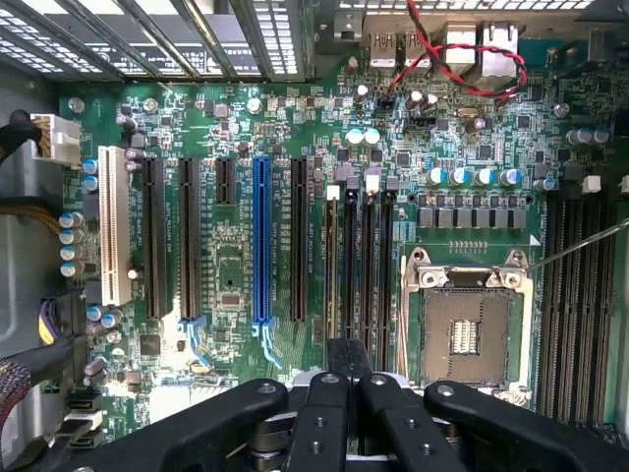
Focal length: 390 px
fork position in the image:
not in frame
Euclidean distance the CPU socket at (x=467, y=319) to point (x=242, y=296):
0.129m
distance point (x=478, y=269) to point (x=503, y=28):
0.122m
